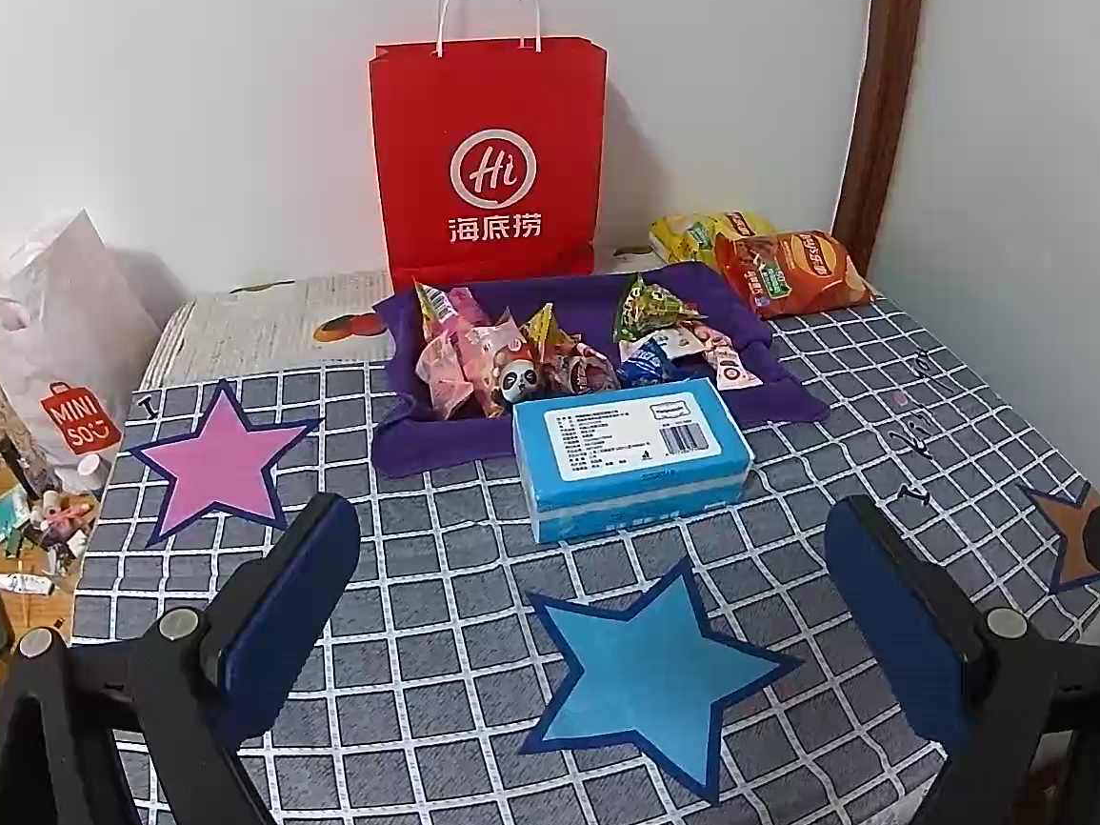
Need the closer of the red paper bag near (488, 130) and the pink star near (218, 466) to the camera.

pink star

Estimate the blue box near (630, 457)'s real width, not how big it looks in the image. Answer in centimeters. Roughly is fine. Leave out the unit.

10

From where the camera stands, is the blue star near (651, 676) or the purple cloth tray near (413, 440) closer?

blue star

